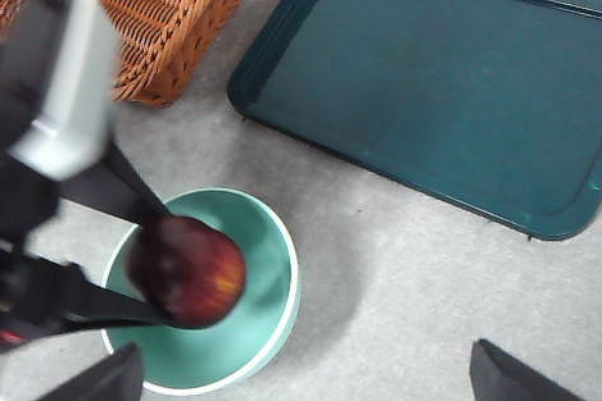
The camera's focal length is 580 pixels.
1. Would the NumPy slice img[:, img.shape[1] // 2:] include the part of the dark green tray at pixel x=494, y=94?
Yes.
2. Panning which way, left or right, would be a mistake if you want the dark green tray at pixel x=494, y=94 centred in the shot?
Left.
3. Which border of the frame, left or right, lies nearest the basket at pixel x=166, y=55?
Left.
